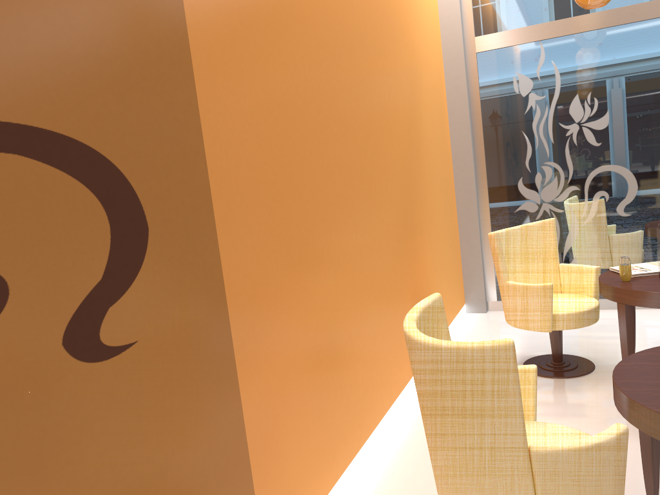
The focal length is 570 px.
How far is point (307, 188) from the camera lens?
259 centimetres

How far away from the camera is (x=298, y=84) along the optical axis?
2.56m

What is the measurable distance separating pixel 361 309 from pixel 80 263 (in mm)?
1902

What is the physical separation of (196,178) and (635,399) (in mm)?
1616

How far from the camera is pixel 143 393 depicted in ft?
5.17

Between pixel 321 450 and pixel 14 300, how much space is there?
1682 millimetres

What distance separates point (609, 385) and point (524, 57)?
10.0 feet

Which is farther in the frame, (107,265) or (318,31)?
(318,31)

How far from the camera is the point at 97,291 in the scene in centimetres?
145

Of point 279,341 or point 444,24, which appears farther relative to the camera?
point 444,24

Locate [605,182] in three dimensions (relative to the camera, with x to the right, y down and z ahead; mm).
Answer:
(2470, -587, 5124)

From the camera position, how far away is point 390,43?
3.91 meters

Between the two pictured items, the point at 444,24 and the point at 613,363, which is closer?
the point at 613,363

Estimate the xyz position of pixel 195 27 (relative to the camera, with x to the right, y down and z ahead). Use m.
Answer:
(-0.44, -0.73, 1.89)

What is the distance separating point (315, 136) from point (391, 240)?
1174 mm

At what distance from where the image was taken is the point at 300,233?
2.50 metres

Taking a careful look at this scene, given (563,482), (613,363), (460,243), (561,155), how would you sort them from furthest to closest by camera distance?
(460,243) > (561,155) > (613,363) > (563,482)

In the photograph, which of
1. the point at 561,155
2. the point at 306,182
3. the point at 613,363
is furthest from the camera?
the point at 561,155

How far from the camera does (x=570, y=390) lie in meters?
3.64

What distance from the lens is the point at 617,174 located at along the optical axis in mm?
5081

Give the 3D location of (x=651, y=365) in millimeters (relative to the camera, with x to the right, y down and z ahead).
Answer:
(1219, 445, 2164)

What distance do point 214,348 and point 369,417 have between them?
151 centimetres

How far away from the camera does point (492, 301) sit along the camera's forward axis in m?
5.69
